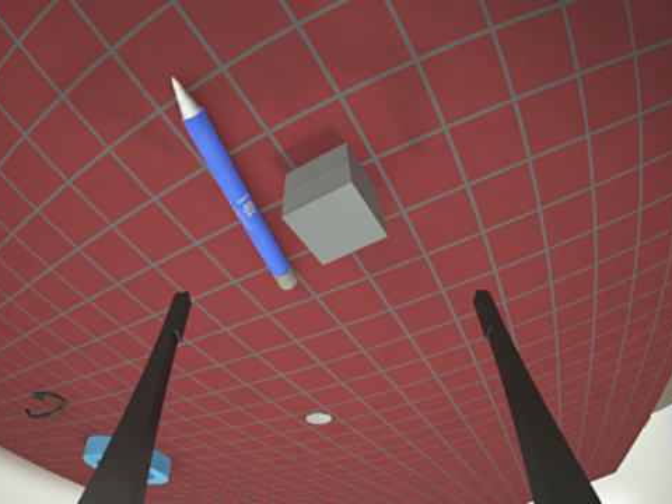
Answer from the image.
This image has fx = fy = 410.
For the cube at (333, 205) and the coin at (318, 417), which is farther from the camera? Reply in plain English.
Comparing the coin at (318, 417) and the cube at (333, 205), the more distant object is the coin.
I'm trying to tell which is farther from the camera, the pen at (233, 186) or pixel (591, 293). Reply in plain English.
Given the pen at (233, 186) and pixel (591, 293), the farther one from the lens is pixel (591, 293).
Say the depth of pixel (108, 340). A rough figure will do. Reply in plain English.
The range from the camera to pixel (108, 340) is 26 cm.
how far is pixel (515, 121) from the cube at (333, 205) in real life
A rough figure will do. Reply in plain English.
The distance separating the cube at (333, 205) and pixel (515, 121) is roughly 9 cm.
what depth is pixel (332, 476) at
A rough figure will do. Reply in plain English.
Pixel (332, 476) appears at a camera distance of 48 cm.
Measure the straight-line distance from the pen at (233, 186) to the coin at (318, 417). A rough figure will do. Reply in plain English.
The pen at (233, 186) and the coin at (318, 417) are 24 cm apart.
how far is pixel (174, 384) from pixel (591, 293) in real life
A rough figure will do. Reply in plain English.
The straight-line distance between pixel (591, 293) and pixel (174, 384) is 31 cm.
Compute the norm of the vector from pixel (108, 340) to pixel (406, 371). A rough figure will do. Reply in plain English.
The estimated distance from pixel (406, 371) to pixel (108, 340) is 22 cm.
